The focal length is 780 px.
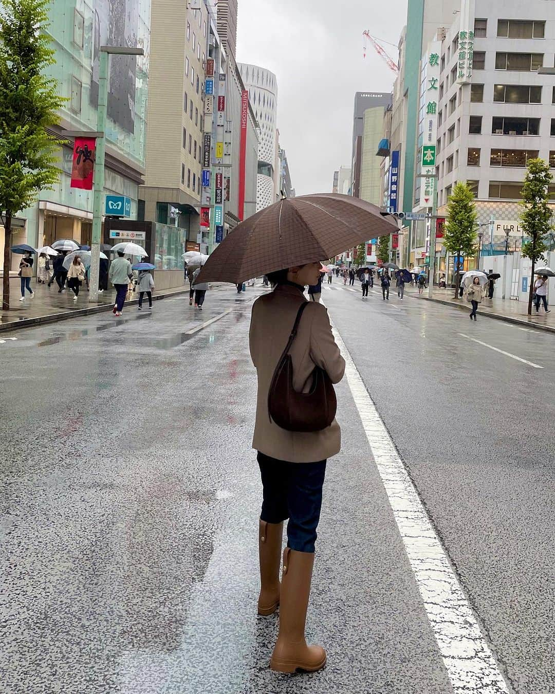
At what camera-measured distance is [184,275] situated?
5322 cm

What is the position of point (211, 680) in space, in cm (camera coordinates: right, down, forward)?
(-24, 120, 281)

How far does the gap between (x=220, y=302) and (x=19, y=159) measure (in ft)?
42.3

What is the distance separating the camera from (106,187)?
45.0m

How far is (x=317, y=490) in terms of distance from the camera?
10.0 feet

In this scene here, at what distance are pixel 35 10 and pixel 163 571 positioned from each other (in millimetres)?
20050

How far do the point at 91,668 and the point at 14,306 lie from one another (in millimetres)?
21155

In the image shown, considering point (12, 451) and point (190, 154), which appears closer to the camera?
point (12, 451)

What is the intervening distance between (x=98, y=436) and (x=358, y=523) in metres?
3.07

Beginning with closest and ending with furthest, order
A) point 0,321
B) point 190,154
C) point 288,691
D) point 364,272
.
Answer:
point 288,691, point 0,321, point 364,272, point 190,154

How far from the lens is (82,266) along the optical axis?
29.2 m

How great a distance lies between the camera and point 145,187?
59.0 meters

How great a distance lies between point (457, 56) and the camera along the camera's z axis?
7056 centimetres

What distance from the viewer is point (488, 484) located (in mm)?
5668

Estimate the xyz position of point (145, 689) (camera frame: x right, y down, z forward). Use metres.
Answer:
(-0.46, 1.20, 2.75)

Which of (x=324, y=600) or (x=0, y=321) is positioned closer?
(x=324, y=600)

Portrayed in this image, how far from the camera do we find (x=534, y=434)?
298 inches

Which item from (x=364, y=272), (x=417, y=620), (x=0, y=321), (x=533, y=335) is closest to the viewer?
(x=417, y=620)

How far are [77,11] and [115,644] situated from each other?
38.9 m

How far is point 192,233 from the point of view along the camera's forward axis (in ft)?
236

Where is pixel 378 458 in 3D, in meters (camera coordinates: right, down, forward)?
(0.83, 0.91, 6.38)

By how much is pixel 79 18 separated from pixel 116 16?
7.00 m

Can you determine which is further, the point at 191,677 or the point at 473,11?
the point at 473,11
